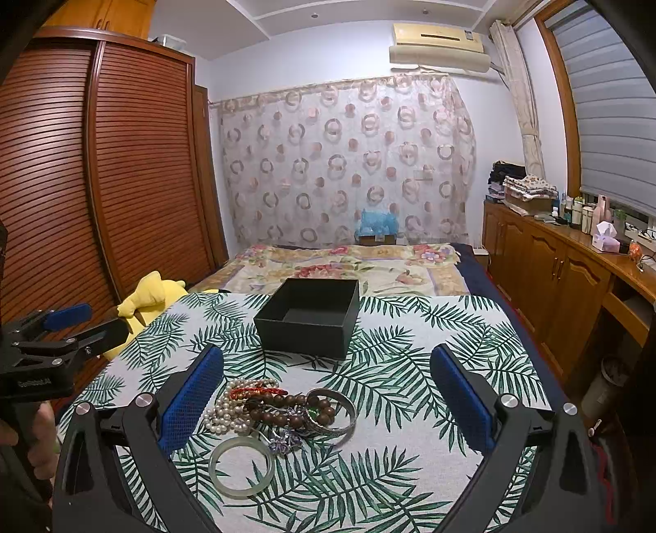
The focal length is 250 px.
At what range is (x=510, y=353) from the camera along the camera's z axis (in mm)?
275

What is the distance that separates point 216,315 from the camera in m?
0.464

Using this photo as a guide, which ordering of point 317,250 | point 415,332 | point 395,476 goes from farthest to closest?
point 317,250 > point 415,332 > point 395,476

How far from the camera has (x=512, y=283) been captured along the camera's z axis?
145.3 centimetres

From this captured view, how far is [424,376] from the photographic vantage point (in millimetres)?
281

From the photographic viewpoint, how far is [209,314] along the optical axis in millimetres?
470

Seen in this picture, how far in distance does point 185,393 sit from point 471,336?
371mm

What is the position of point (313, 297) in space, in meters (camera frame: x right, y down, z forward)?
(-0.022, 0.037, 0.440)

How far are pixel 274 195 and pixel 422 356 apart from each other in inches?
85.22

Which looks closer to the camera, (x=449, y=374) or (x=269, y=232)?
(x=449, y=374)

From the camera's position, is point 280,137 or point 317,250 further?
point 280,137

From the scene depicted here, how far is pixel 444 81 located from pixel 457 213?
1.210m

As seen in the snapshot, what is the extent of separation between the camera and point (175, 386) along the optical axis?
0.076m

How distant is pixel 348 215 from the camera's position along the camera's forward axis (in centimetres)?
218.0

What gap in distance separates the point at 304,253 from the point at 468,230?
149.9 centimetres

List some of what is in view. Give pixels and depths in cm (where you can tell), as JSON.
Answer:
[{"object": "small purple flower ornament", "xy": [285, 443], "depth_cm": 21.0}, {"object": "engraved silver bangle", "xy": [342, 414]}]

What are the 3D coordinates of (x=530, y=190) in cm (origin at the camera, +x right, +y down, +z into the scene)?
(130.1, -54.9, 115.3)

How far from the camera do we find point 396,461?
18.7 cm
